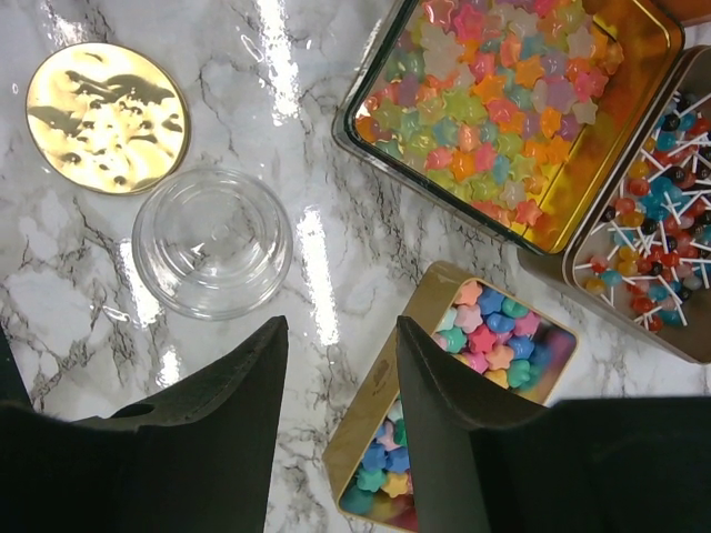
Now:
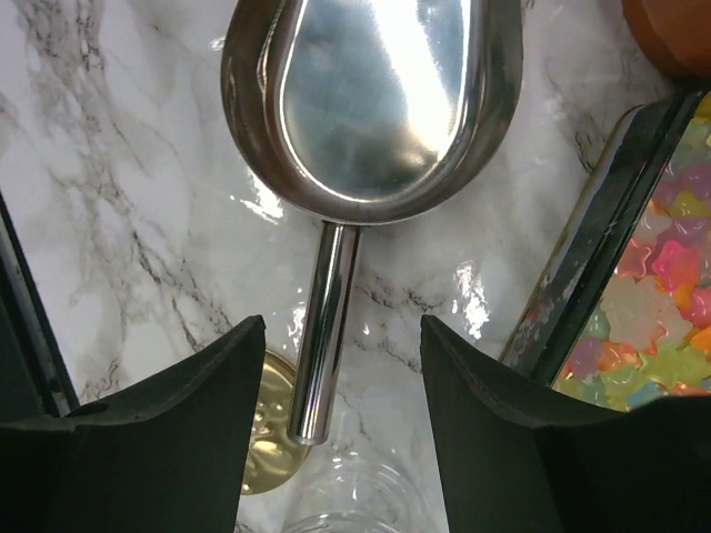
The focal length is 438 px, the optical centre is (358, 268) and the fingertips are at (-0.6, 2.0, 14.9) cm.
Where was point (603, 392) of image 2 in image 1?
[417, 121]
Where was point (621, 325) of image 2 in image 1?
[432, 58]
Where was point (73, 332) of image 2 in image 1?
out of view
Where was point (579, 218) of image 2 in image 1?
out of view
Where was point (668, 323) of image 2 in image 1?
[461, 70]
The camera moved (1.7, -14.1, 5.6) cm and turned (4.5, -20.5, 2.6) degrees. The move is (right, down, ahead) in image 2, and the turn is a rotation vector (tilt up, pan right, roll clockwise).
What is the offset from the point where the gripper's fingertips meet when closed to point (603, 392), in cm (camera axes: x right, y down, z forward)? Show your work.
Match in image 1: (417, 121)
Lens distortion: small
Corrected for the turn = (417, 121) rotated by (-4.5, 20.5, -2.6) degrees = (582, 137)
Shift in y = 137 - 392 = -255 px
Pixels from centre = 137 - 268 = -131 px
Depth = (focal length * move down - pixels from centre * move ahead) / shift = (438 * (-14.1) - (-131) * 5.6) / (-255) = (-6175.8 - (-733.6)) / (-255) = -5442.2 / (-255) = 21.3 cm
Right of the camera = (x - centre x) * depth / focal length = (603 - 358) * 21.3 / 438 = 11.9 cm
Down from the camera = (y - centre y) * depth / focal length = (392 - 268) * 21.3 / 438 = 6.0 cm
Offset = (right, down, depth) - fingertips = (11.9, 6.0, 21.3) - (-0.6, 2.0, 14.9) = (12.5, 4.0, 6.4) cm
If I closed now, would that point be between the fingertips? no
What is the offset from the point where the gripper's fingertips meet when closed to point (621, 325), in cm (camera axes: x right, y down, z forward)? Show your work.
Match in image 1: (432, 58)
Lens distortion: small
Corrected for the turn = (432, 58) rotated by (-4.5, 20.5, -2.6) degrees = (595, 68)
Shift in y = 68 - 325 = -257 px
Pixels from centre = 68 - 268 = -200 px
Depth = (focal length * move down - pixels from centre * move ahead) / shift = (438 * (-14.1) - (-200) * 5.6) / (-257) = (-6175.8 - (-1120)) / (-257) = -5055.8 / (-257) = 19.7 cm
Right of the camera ≈ 12.0 cm
Down from the camera ≈ 2.6 cm
Offset = (right, down, depth) - fingertips = (12.0, 2.6, 19.7) - (-0.6, 2.0, 14.9) = (12.6, 0.6, 4.8) cm
If I closed now, would that point be between the fingertips? no
